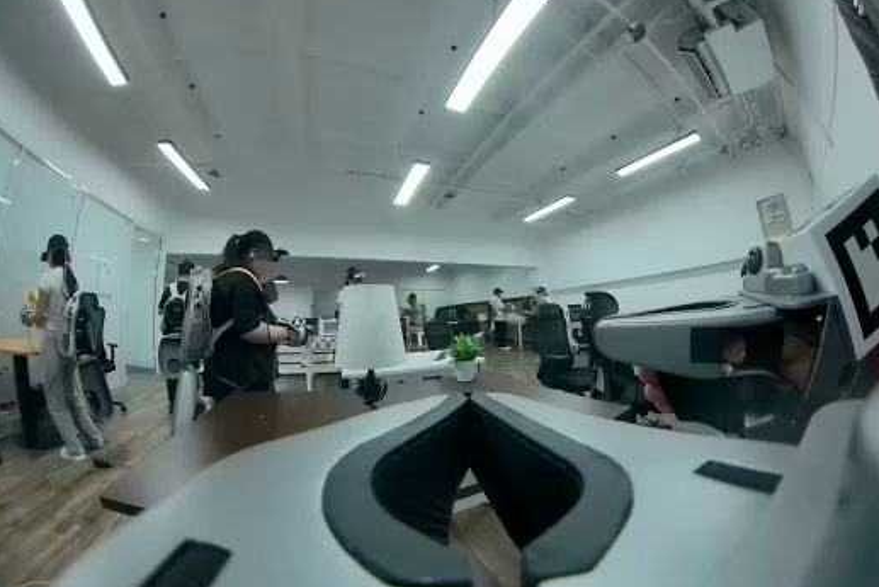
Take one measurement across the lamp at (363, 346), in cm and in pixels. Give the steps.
True size ≈ 14.3 cm
Endpoints: (337, 346), (403, 346)
Size in pixels = 403 − 337 = 66 px
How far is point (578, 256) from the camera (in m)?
5.353
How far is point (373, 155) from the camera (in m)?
3.734
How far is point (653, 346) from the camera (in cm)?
10.7
